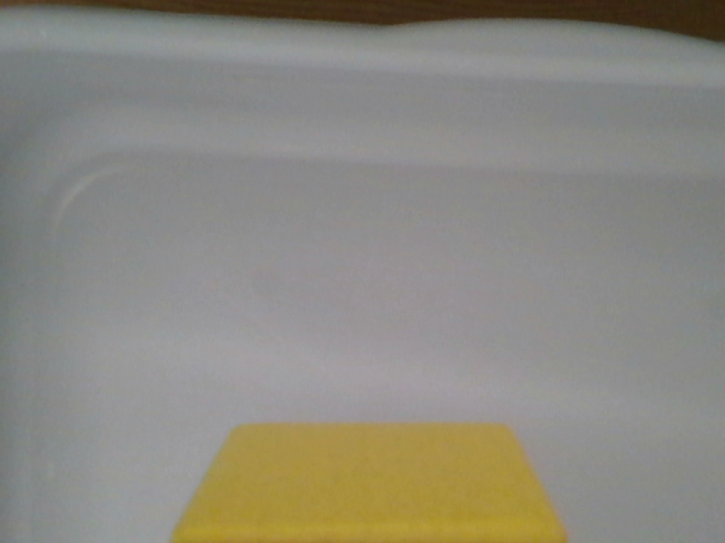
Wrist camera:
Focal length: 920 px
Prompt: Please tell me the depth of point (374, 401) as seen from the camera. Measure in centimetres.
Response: 50.3 cm.

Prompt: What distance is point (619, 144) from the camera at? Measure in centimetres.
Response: 48.4 cm.

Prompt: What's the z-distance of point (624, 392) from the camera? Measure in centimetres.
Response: 50.1 cm.

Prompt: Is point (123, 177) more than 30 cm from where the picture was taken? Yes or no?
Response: Yes.

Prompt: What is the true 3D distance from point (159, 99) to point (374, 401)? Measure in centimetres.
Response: 19.6 cm.

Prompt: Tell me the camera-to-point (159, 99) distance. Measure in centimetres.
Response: 48.2 cm.

